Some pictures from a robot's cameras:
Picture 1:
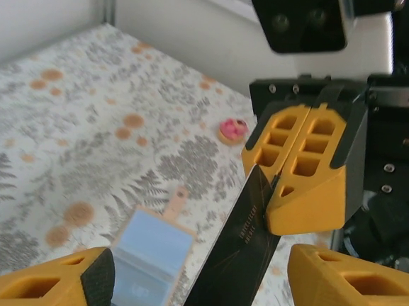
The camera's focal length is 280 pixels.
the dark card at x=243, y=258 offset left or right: Right by 0.018 metres
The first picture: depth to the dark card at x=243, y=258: 0.116 metres
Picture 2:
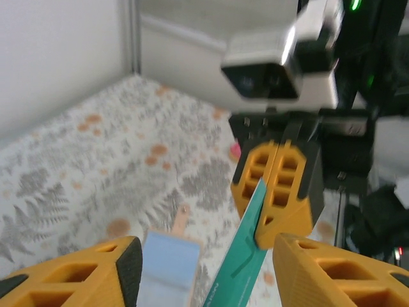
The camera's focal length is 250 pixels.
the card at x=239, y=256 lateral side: Right
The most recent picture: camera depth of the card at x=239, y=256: 0.140 metres
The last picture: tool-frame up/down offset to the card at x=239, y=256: Down by 0.041 metres
